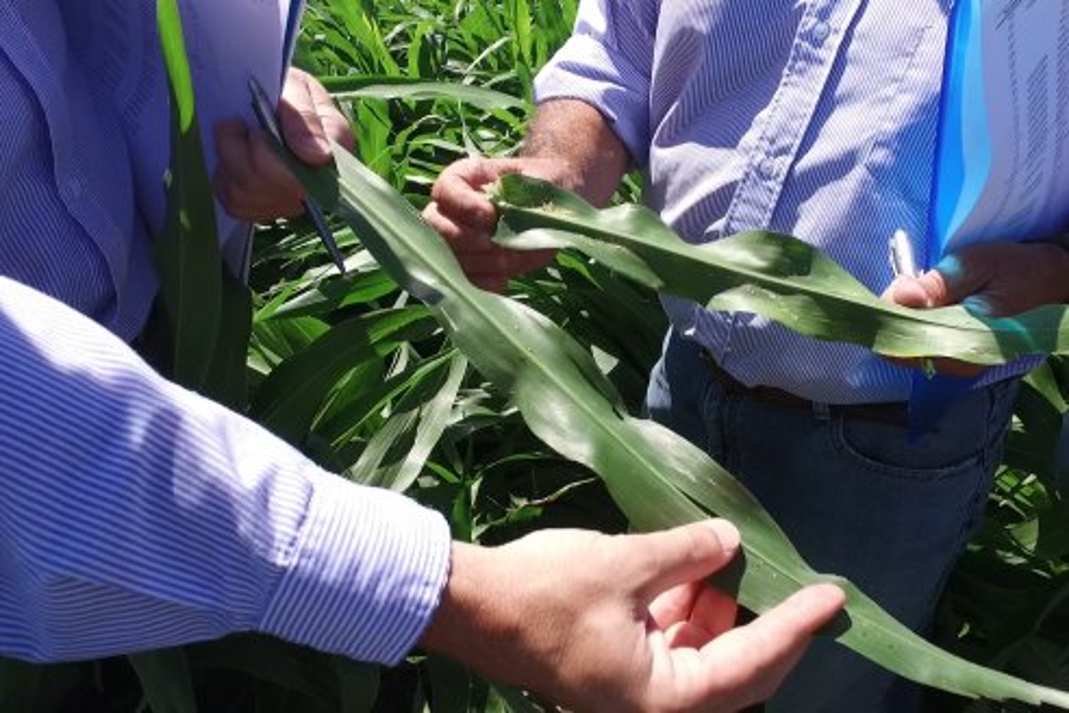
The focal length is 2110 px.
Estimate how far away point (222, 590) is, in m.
1.046
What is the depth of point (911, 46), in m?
1.321
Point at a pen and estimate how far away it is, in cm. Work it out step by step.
Location: (307, 203)
Opposite edges: (248, 79), (344, 274)
Apparent size = sqrt((344 - 248)^2 + (274 - 79)^2) = 217 px
Real size ≈ 13.5 cm
Distance from the camera = focal length * real size / apparent size = 2110 * 13.5 / 217 = 131.3 cm
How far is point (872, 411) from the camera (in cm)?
140.3
